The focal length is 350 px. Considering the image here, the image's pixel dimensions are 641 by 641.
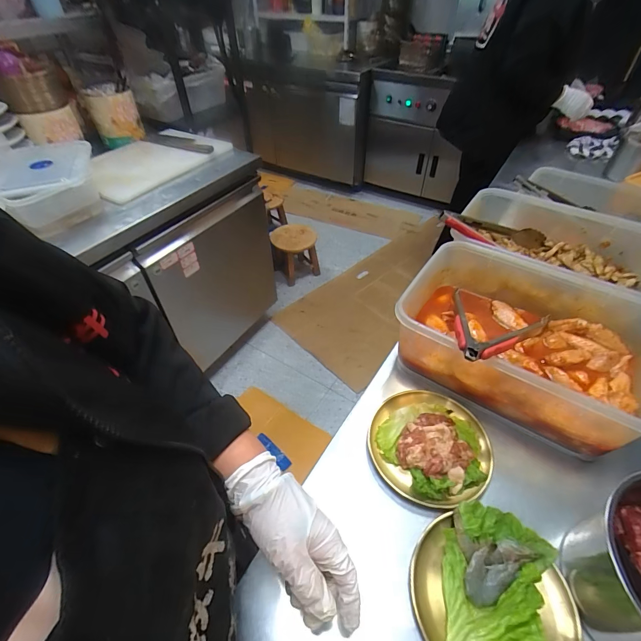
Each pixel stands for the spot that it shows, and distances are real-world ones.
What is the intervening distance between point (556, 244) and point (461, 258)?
0.278 metres

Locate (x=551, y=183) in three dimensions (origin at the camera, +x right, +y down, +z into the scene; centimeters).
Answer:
(56.8, -33.5, 86.7)

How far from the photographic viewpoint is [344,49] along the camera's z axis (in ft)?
6.168

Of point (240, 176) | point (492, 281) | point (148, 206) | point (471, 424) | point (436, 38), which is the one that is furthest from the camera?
point (436, 38)

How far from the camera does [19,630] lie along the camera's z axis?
0.134m

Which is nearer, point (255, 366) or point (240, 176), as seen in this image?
point (240, 176)

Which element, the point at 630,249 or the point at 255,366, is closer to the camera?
the point at 630,249

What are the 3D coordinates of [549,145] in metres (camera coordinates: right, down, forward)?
(0.801, -0.612, 1.234)

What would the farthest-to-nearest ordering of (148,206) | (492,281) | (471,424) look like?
(148,206)
(492,281)
(471,424)

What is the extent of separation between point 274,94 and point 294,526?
238.4 cm

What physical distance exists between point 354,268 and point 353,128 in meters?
0.841

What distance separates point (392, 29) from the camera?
1.816 meters

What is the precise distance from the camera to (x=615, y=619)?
1.128ft

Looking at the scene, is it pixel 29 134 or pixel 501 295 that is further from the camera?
pixel 29 134

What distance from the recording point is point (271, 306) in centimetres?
178.7

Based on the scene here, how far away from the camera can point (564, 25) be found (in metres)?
1.096

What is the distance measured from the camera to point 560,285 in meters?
0.586

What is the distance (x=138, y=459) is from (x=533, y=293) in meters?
0.654

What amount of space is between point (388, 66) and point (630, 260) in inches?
62.39

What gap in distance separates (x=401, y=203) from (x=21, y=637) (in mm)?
2396

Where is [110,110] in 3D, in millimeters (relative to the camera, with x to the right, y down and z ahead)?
(-718, -720, 1208)

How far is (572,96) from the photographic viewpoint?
1122 millimetres

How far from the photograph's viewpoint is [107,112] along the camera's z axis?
121.1 centimetres
